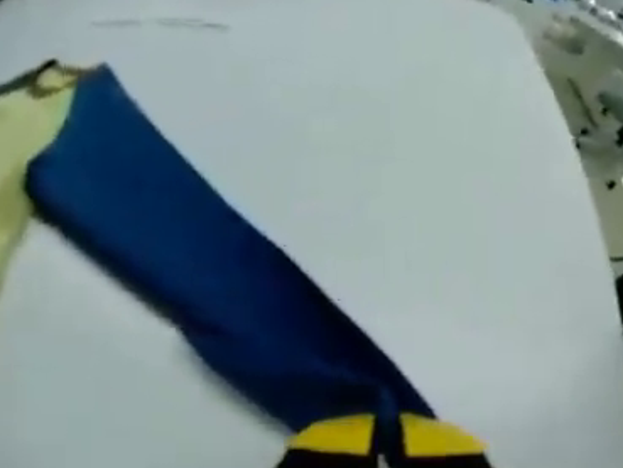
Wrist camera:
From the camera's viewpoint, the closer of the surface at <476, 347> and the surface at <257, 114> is the surface at <476, 347>.
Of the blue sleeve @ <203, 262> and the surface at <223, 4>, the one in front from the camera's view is the blue sleeve @ <203, 262>.
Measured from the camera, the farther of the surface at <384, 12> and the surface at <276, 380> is the surface at <384, 12>.
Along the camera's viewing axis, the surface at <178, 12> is 45 cm out.
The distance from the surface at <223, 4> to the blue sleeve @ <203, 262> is 48 cm.
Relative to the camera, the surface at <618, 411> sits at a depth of 14 cm.
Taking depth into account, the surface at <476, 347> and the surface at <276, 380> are 11 cm apart.
